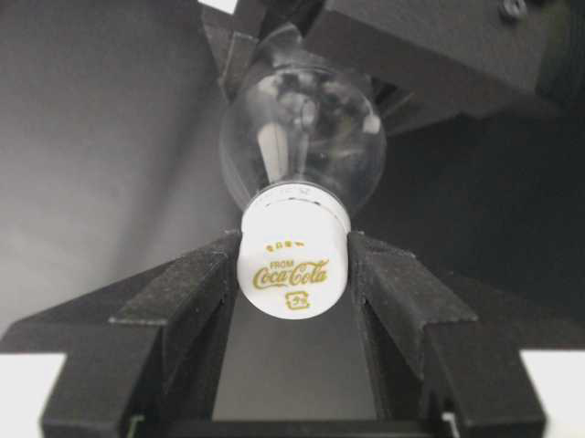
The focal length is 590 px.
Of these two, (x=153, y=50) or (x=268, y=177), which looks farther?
(x=153, y=50)

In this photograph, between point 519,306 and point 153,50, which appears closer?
point 519,306

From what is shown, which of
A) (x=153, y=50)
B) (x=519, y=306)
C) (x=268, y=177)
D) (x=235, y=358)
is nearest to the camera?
(x=519, y=306)

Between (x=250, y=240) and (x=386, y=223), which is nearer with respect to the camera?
(x=250, y=240)

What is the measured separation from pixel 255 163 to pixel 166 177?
150mm

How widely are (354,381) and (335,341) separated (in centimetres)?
3.5

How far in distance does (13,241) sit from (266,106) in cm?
22.1

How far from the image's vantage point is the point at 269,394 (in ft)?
1.315

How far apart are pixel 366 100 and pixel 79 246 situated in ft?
0.711

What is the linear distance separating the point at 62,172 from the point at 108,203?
3.0 centimetres

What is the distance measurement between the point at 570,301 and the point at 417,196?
12.7 cm

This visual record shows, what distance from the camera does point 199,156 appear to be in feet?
1.096

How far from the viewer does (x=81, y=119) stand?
1.068 feet

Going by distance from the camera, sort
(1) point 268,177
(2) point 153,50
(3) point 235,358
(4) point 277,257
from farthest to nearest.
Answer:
(3) point 235,358
(2) point 153,50
(1) point 268,177
(4) point 277,257

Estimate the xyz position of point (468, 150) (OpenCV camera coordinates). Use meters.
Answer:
(0.101, -0.044, 0.335)

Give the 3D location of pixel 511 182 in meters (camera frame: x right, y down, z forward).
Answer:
(0.129, -0.026, 0.343)

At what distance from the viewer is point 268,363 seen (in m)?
0.391

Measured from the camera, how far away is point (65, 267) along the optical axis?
0.360m

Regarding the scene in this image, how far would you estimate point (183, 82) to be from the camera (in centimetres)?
31.8

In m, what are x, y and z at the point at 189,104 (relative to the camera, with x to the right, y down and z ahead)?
(-0.054, -0.067, 0.323)

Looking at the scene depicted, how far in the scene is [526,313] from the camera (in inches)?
3.68

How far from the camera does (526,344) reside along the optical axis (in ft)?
0.272

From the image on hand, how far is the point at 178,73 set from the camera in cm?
31.6
